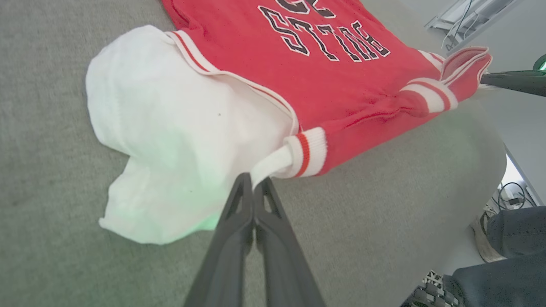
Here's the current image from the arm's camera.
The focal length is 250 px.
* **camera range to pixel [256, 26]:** 27 cm
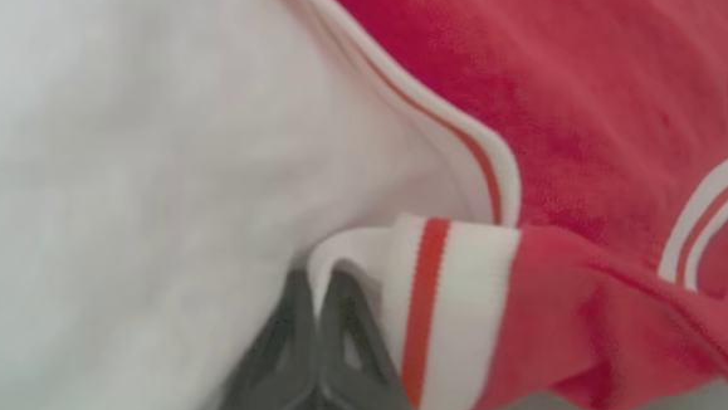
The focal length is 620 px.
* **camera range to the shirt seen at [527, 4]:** 14 cm
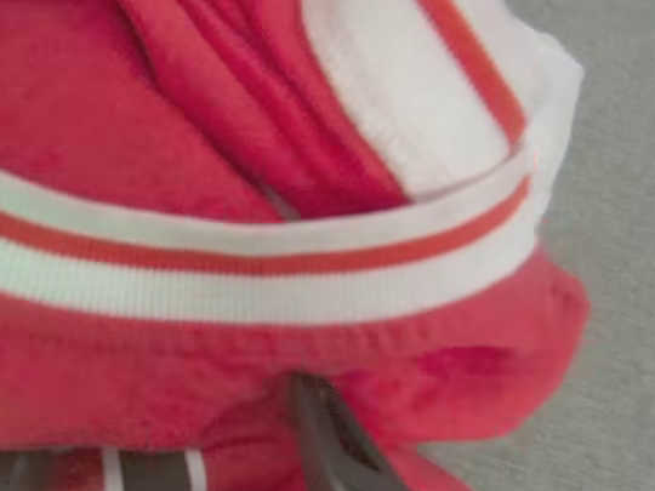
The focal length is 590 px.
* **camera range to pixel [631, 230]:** 21 cm
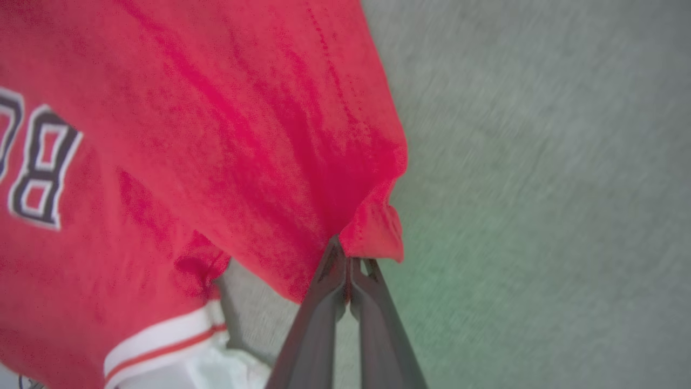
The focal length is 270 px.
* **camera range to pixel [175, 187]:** 12 cm
